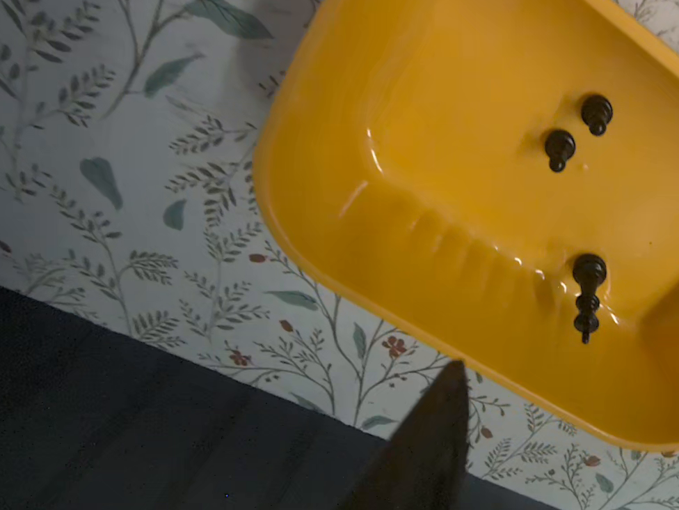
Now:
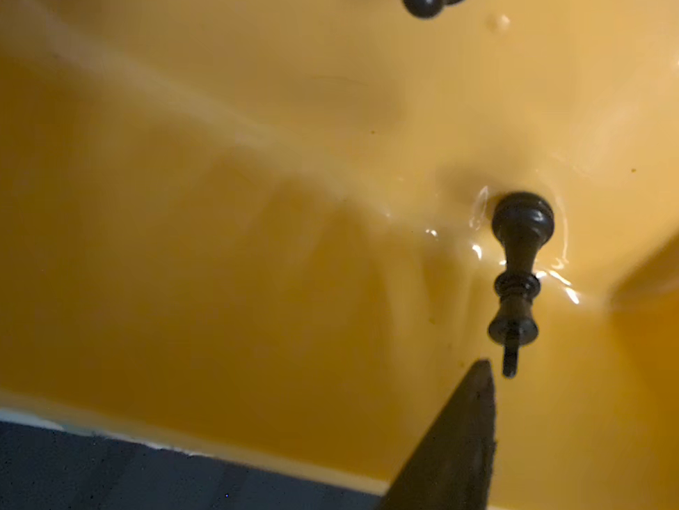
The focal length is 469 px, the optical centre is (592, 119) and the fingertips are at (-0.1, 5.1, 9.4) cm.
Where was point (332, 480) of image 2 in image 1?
[495, 375]
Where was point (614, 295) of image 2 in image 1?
[641, 320]
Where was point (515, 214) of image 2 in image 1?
[586, 265]
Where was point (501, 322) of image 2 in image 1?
[580, 318]
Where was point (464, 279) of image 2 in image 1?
[556, 300]
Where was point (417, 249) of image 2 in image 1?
[531, 280]
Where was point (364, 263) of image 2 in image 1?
[509, 284]
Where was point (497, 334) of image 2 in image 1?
[578, 324]
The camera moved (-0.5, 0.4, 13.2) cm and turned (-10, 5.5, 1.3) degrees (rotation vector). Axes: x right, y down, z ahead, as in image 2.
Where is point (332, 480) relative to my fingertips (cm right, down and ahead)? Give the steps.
Same point in image 1: (495, 375)
Lens distortion: small
Corrected for the turn = (495, 375) rotated by (10, -5.5, -1.3) degrees = (461, 284)
Disparity in y = 284 - 480 = -196 px
Pixels from centre = 284 - 119 = 165 px
Depth = (focal length * move down - pixels from centre * move ahead) / disparity = (469 * 0.4 - 165 * 13.2) / (-196) = (187.6 - 2178) / (-196) = -1990.4 / (-196) = 10.2 cm
Right of the camera: about -5.7 cm
Down from the camera: about 7.4 cm
From the fingertips = (right, down, depth) - fingertips = (-5.7, 7.4, 10.2) - (-0.1, 5.1, 9.4) = (-5.6, 2.3, 0.8) cm
Between the fingers? no
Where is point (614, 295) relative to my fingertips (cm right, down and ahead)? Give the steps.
Same point in image 1: (641, 320)
Lens distortion: small, but non-square pixels can throw off triangulation
Estimated depth: about 17.2 cm
Right of the camera: about 0.8 cm
Down from the camera: about 6.0 cm
From the fingertips = (right, down, depth) - fingertips = (0.8, 6.0, 17.2) - (-0.1, 5.1, 9.4) = (0.9, 0.9, 7.8) cm
Between the fingers? no
